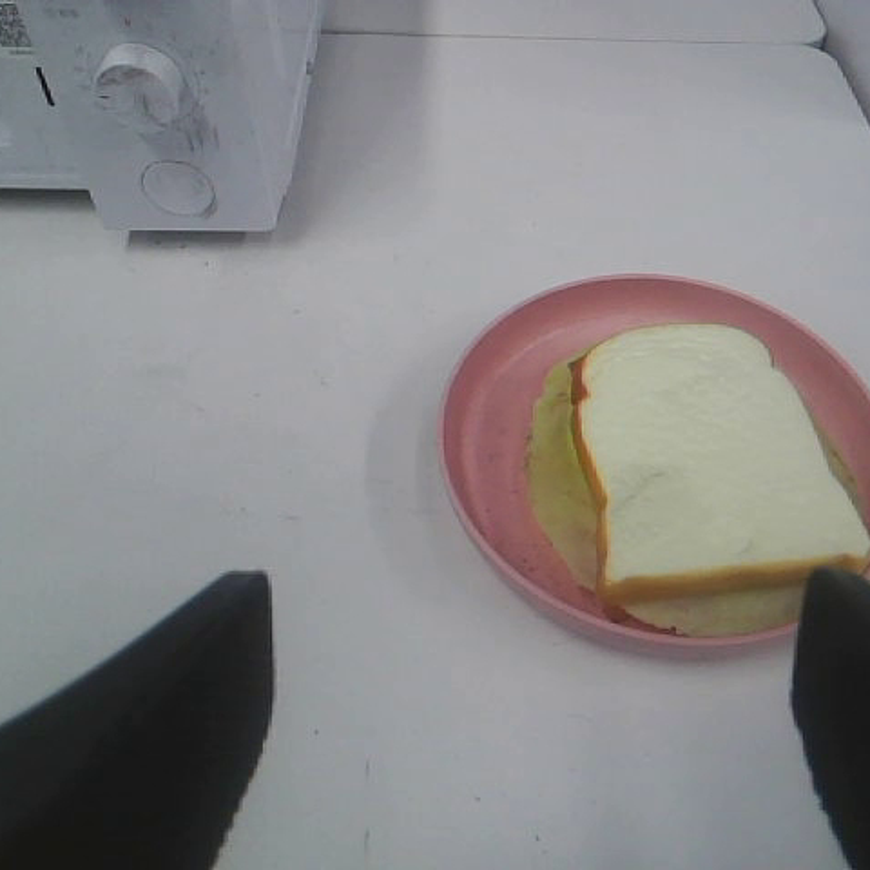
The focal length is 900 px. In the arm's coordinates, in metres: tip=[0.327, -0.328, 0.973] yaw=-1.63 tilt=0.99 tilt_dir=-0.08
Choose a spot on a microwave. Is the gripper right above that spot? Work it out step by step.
Microwave: at (162, 107)
Going straight down, the gripper lands: below the image
Error right in the image: about -0.164 m
Error up in the image: about 0.315 m
Image right, in the arm's axes = (cos(yaw), sin(yaw)) = (cos(-1.63), sin(-1.63)) = (-0.059, -0.998)
Image up, in the arm's axes = (-sin(yaw), cos(yaw)) = (0.998, -0.059)
Move = error right * image right + error up * image up = -0.164 * (-0.059, -0.998) + 0.315 * (0.998, -0.059) = (0.324, 0.145) m
Goal = tip + move = (0.327, -0.328) + (0.324, 0.145) = (0.651, -0.183) m
Length of the move = sqrt(0.324^2 + 0.145^2) = 0.355 m
Lined up (within 0.02 m)? 0.355 >= 0.02, so no
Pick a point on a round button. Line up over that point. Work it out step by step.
Round button: at (178, 185)
Going straight down, the gripper lands: below the image
Error right in the image: about -0.174 m
Error up in the image: about 0.328 m
Image right, in the arm's axes = (cos(yaw), sin(yaw)) = (cos(-1.63), sin(-1.63)) = (-0.059, -0.998)
Image up, in the arm's axes = (-sin(yaw), cos(yaw)) = (0.998, -0.059)
Move = error right * image right + error up * image up = -0.174 * (-0.059, -0.998) + 0.328 * (0.998, -0.059) = (0.338, 0.154) m
Goal = tip + move = (0.327, -0.328) + (0.338, 0.154) = (0.665, -0.174) m
Length of the move = sqrt(0.338^2 + 0.154^2) = 0.371 m
Already lined up (within 0.02 m)? 0.371 >= 0.02, so no
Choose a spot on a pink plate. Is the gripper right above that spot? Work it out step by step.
Pink plate: at (495, 385)
Going straight down, the gripper lands: below the image
Error right in the image: about -0.003 m
Error up in the image: about 0.224 m
Image right, in the arm's axes = (cos(yaw), sin(yaw)) = (cos(-1.63), sin(-1.63)) = (-0.059, -0.998)
Image up, in the arm's axes = (-sin(yaw), cos(yaw)) = (0.998, -0.059)
Move = error right * image right + error up * image up = -0.003 * (-0.059, -0.998) + 0.224 * (0.998, -0.059) = (0.224, -0.010) m
Goal = tip + move = (0.327, -0.328) + (0.224, -0.010) = (0.551, -0.338) m
Length of the move = sqrt(0.224^2 + (-0.010)^2) = 0.224 m
Lined up (within 0.02 m)? 0.224 >= 0.02, so no
